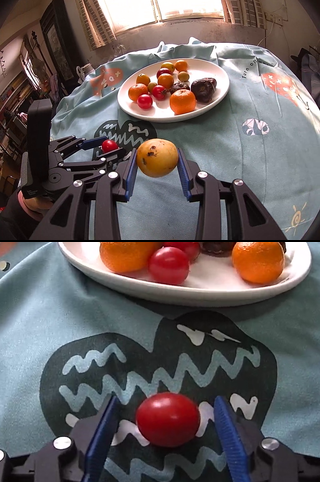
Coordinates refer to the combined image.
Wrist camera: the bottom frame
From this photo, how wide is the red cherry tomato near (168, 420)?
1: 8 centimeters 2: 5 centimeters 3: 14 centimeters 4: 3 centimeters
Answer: 4
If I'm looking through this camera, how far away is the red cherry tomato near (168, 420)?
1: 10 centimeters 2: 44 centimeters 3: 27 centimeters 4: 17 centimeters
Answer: 1
